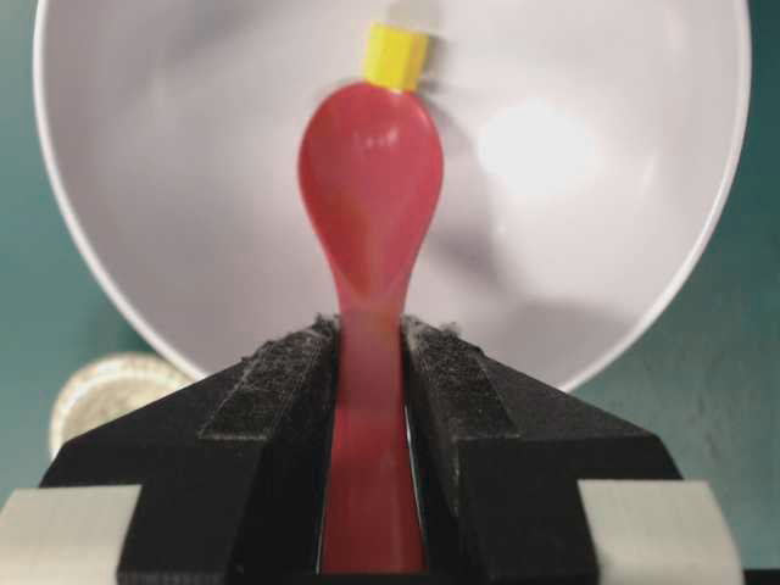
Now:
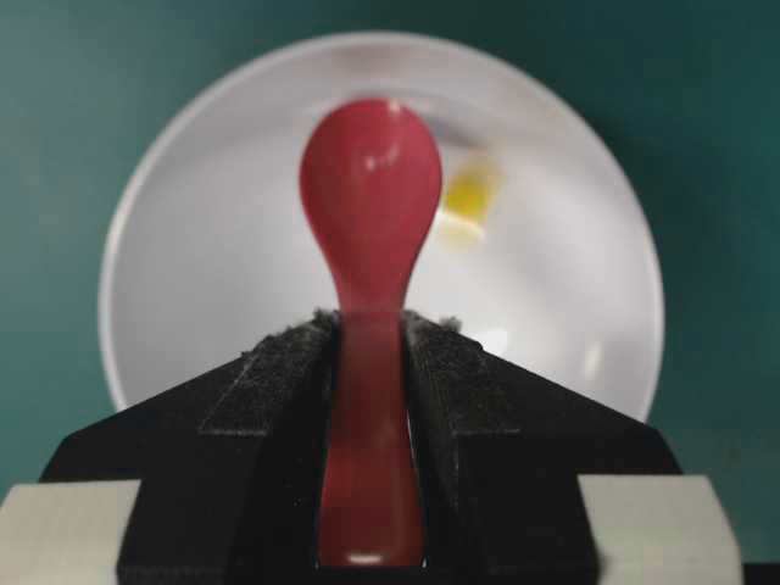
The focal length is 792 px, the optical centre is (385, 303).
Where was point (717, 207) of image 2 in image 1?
out of view
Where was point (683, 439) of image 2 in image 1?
[737, 246]
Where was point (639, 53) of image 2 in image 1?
out of view
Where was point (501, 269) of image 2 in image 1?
[535, 37]
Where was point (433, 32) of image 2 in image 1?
out of view
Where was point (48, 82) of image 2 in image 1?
out of view
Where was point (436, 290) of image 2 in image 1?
[453, 64]
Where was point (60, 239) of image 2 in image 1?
out of view
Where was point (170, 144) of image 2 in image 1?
out of view
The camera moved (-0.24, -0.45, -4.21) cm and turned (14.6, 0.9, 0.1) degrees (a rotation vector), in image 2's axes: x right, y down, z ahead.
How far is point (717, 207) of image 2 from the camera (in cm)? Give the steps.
Match in image 1: out of view, so can't triangulate
Depth ≈ 27.4 cm
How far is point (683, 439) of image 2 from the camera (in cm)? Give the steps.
Match in image 1: (737, 246)
Lens distortion: small
Without the rotation = (737, 246) rotated by (-14.6, -0.9, -0.1) degrees = (727, 449)
Parallax in x = 727 − 683 = 44 px
Pixels from centre = 727 − 385 = 342 px
Depth = (focal length × move right − pixels from centre × move ahead) ÷ parallax = (792 × (-0.24) − 342 × (-4.21)) ÷ 44 = (-190.08 − (-1439.82)) ÷ 44 = 1249.74 ÷ 44 = 28.4 cm
